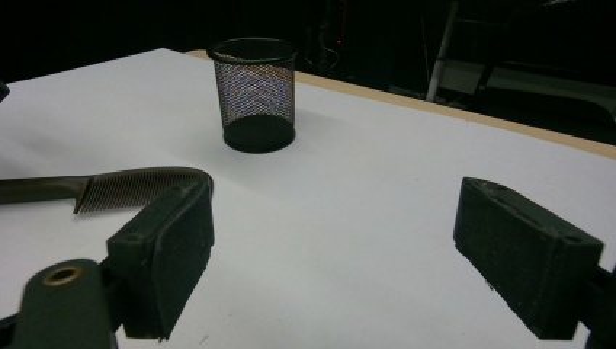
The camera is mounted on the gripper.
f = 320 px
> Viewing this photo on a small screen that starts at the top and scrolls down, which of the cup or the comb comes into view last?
the comb
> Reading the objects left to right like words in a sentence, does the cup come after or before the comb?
after
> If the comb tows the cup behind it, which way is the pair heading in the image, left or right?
left
